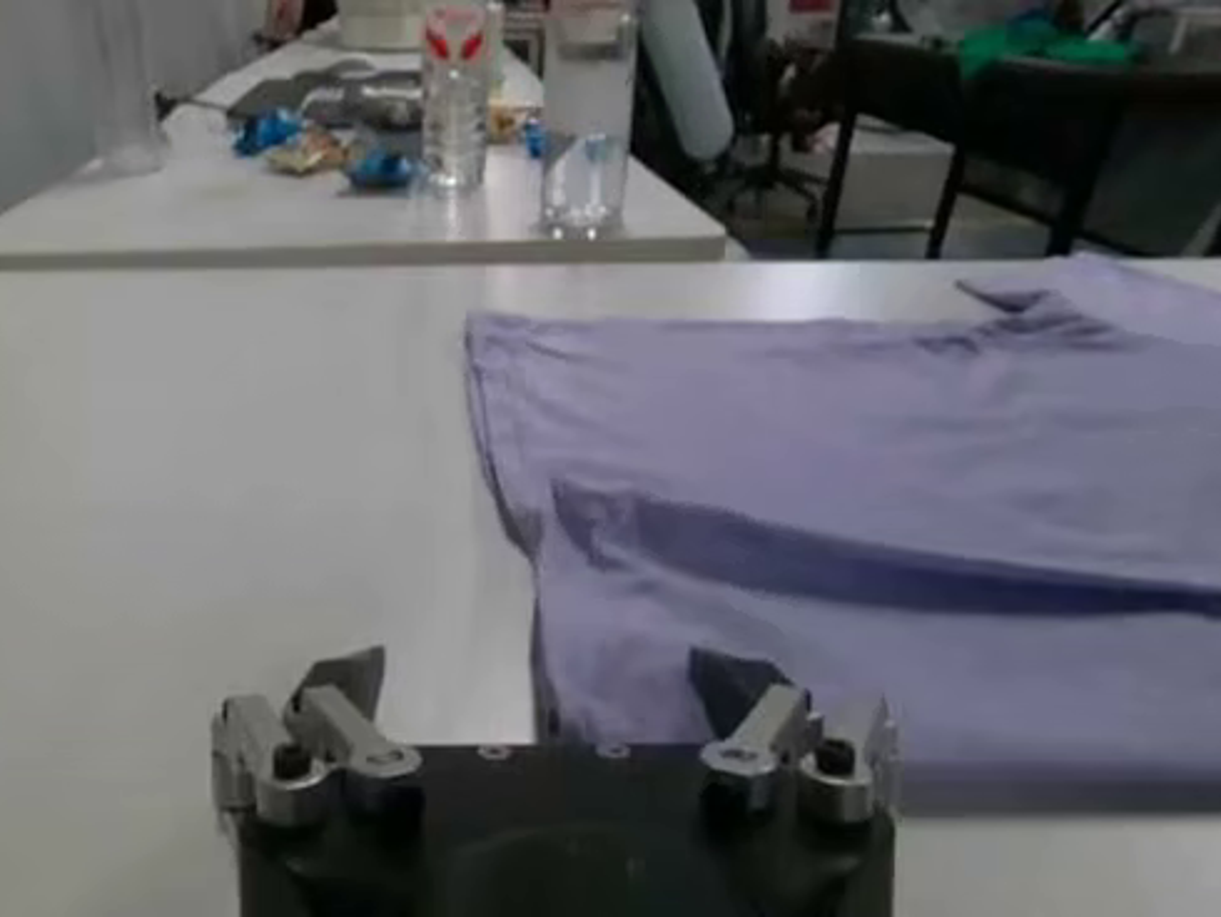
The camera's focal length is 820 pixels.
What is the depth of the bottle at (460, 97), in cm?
71.6
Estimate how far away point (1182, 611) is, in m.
0.257
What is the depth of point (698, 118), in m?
2.069
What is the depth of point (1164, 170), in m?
2.122
